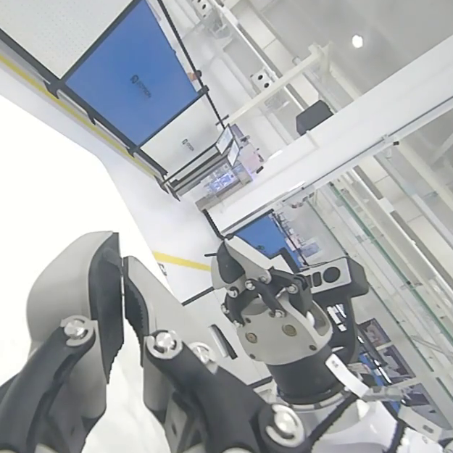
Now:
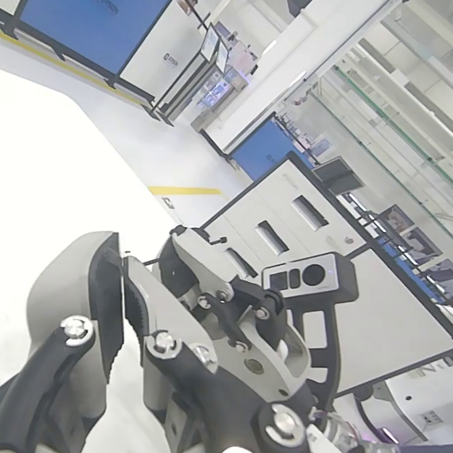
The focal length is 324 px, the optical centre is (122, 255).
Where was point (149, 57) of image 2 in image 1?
[170, 138]
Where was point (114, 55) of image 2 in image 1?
[139, 130]
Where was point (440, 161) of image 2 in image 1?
[418, 287]
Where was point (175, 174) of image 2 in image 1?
[173, 245]
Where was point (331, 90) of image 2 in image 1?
[325, 203]
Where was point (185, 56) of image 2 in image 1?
[201, 145]
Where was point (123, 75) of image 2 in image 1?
[144, 147]
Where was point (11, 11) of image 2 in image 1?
[59, 75]
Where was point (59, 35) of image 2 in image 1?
[95, 103]
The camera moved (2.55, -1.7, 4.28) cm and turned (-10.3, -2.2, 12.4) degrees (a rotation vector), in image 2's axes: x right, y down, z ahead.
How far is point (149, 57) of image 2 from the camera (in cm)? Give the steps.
In image 1: (170, 138)
Lens distortion: small
Without the rotation = (170, 138) rotated by (10.3, 2.2, -12.4) degrees = (152, 56)
Disparity in x = 152 - 149 = 3 px, too small to triangulate
Estimated depth ~ 298.7 cm
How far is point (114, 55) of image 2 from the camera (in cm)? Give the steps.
In image 1: (139, 130)
Lens distortion: small
Without the rotation = (139, 130) rotated by (10.3, 2.2, -12.4) degrees = (117, 55)
Disparity in x = 117 - 114 = 3 px, too small to triangulate
Estimated depth ~ 274.2 cm
